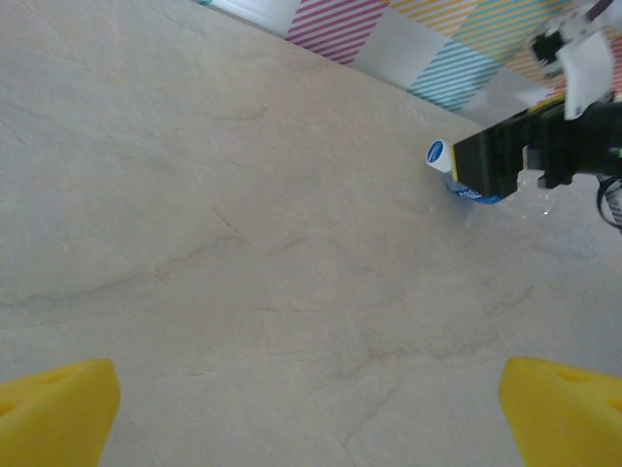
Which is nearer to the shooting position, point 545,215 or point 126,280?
point 126,280

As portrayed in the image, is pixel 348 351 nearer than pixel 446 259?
Yes

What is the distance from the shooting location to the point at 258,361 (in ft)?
0.86

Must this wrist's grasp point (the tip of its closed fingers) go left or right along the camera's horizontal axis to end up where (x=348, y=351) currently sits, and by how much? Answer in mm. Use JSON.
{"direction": "right", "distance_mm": 32}

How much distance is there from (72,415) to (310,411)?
0.21 metres

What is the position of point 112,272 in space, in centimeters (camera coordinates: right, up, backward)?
(-12.7, -2.5, -24.9)

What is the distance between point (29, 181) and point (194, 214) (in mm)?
109

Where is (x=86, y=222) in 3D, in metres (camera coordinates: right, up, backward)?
(-0.148, 0.008, -0.256)

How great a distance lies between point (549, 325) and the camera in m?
0.41

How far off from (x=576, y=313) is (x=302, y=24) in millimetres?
459

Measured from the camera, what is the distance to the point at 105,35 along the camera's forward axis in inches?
13.09

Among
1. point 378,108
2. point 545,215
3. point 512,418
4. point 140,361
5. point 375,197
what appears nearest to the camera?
point 512,418

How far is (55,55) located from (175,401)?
28.2 centimetres

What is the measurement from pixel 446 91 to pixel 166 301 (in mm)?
445

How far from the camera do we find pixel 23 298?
0.728 ft

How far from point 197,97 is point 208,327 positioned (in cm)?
20.8

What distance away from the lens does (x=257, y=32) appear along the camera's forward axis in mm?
422

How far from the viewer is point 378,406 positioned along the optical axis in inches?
11.22

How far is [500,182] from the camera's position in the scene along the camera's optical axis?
320mm

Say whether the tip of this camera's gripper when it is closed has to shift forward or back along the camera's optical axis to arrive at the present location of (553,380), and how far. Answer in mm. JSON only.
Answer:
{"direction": "back", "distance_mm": 17}

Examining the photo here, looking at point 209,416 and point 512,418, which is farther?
point 209,416

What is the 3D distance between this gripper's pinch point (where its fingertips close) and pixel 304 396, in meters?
0.19

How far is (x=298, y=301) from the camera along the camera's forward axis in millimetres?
297

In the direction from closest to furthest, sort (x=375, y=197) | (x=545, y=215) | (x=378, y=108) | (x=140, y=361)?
1. (x=140, y=361)
2. (x=375, y=197)
3. (x=378, y=108)
4. (x=545, y=215)

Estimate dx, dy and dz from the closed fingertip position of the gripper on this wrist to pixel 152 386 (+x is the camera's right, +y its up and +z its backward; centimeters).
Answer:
(-9.4, -5.7, -13.7)

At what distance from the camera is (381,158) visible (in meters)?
0.41

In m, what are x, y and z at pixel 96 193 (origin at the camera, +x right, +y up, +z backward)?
(-0.147, 0.029, -0.267)
